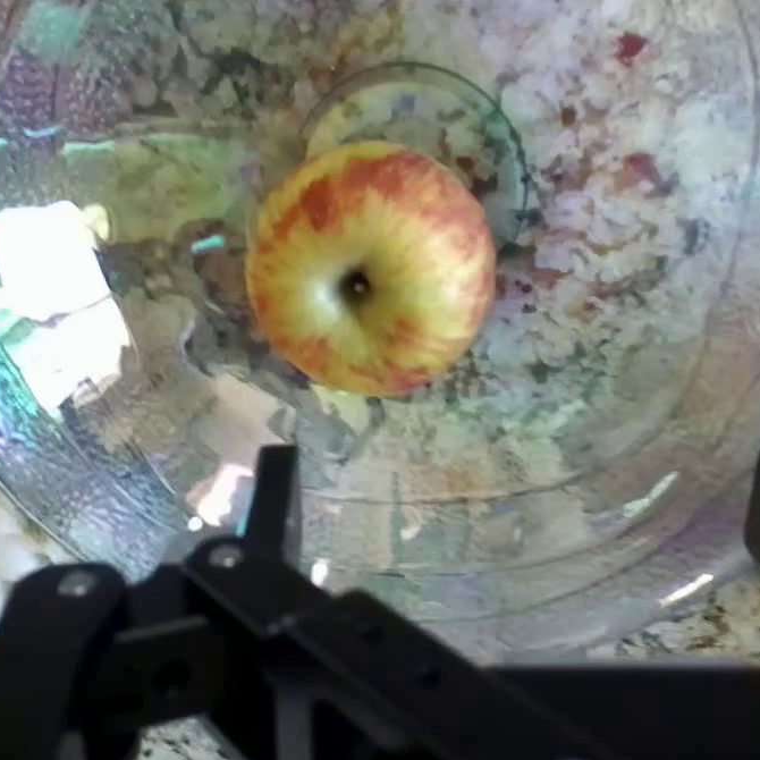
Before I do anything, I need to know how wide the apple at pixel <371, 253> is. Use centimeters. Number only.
7.7
